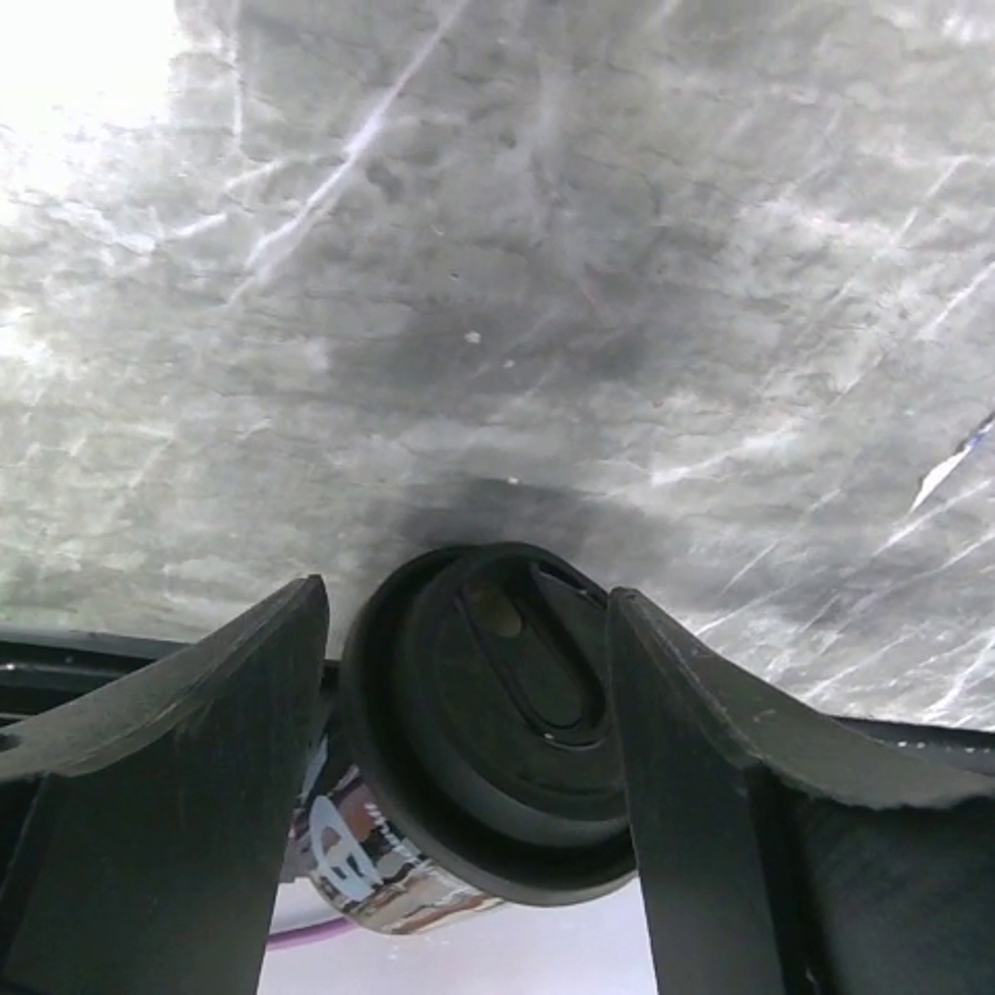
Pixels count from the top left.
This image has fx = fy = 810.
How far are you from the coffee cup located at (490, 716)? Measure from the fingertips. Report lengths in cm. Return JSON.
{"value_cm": 3.6}
